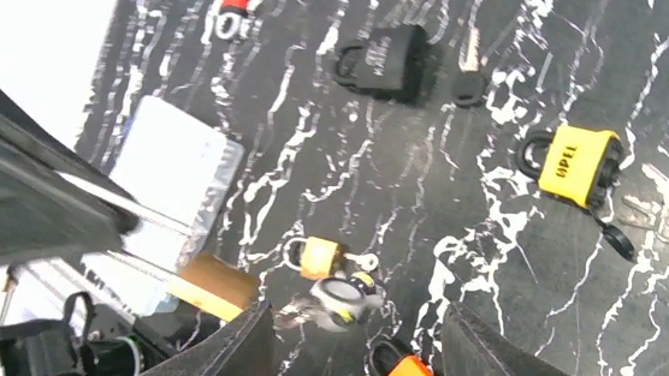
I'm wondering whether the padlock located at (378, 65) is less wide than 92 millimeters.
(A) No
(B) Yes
B
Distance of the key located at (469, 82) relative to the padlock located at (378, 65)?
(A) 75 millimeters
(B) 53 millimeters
A
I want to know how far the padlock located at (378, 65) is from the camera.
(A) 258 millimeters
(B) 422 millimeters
B
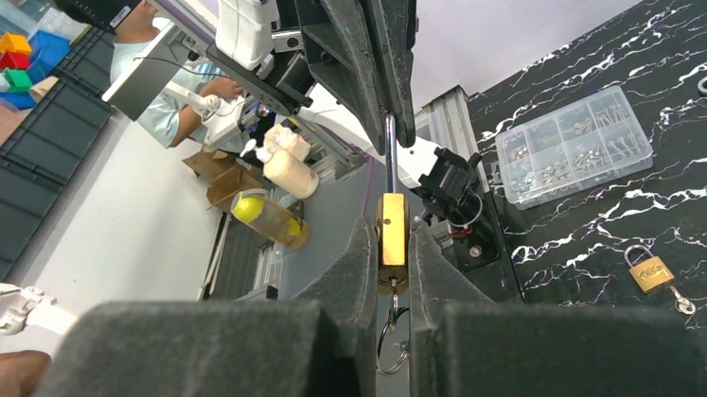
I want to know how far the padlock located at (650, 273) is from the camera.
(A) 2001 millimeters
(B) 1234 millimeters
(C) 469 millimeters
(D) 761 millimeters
C
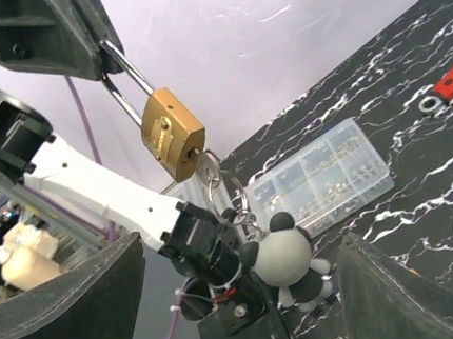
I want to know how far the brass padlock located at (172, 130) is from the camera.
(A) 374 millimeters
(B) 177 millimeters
B
